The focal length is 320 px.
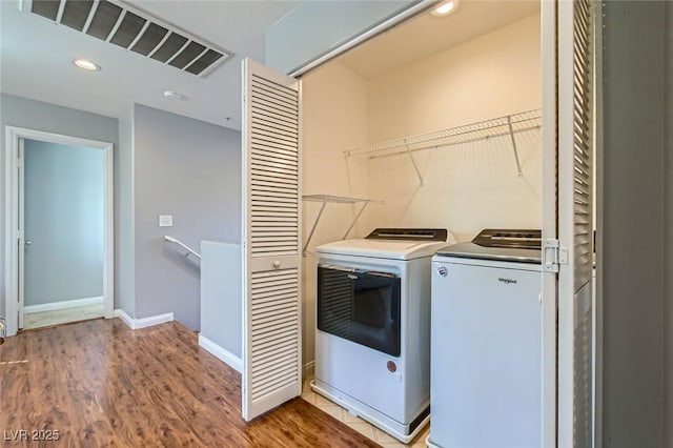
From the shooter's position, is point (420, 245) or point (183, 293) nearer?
point (420, 245)

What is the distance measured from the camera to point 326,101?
242 centimetres

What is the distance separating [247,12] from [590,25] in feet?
5.41

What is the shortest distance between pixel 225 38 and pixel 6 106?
8.47 feet

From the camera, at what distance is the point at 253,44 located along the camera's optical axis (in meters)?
2.13

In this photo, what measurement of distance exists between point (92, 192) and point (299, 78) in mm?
4014

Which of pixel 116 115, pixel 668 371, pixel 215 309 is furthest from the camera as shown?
pixel 116 115

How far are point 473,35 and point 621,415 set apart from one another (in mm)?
2168

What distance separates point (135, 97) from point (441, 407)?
3567 millimetres

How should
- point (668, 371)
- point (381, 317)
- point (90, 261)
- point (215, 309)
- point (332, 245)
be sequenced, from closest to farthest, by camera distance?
point (668, 371), point (381, 317), point (332, 245), point (215, 309), point (90, 261)

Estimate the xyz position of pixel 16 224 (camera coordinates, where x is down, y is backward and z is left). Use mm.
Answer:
(5, -3049, 3093)

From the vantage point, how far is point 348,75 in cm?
261

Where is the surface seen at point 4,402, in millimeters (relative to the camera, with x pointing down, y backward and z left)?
(1097, -1943, 2043)

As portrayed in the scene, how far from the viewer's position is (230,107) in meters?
3.31

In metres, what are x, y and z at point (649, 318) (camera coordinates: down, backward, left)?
(0.30, -1.00, -0.99)

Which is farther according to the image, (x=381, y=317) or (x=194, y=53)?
(x=194, y=53)

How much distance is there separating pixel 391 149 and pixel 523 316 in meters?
1.65

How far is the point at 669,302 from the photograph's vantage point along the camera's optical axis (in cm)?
97

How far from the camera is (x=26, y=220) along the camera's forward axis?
381 cm

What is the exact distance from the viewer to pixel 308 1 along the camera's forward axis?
175cm

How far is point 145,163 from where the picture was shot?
3299mm

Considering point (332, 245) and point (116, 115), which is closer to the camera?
point (332, 245)

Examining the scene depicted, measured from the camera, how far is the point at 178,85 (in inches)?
109
